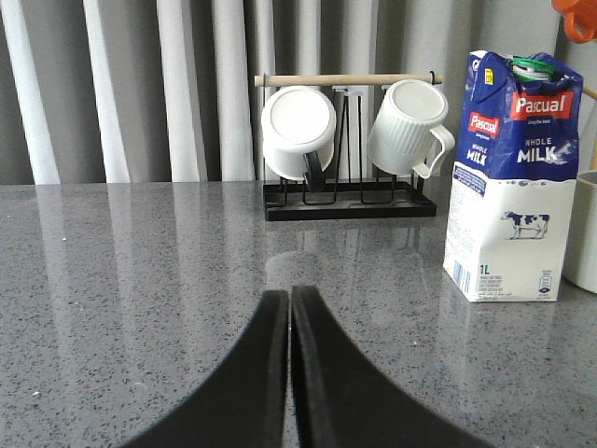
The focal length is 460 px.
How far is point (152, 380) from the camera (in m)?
0.299
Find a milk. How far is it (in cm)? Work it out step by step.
Location: (511, 177)
Endpoints: (501, 301), (527, 57)
Size in the image = sqrt((527 - 501)^2 + (301 - 57)^2) = 245 px
Real size: about 19.5 cm
Distance = focal length * real size / size in the image = 460 * 19.5 / 245 = 36.6 cm
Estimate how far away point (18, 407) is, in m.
0.277
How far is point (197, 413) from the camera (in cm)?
6.5
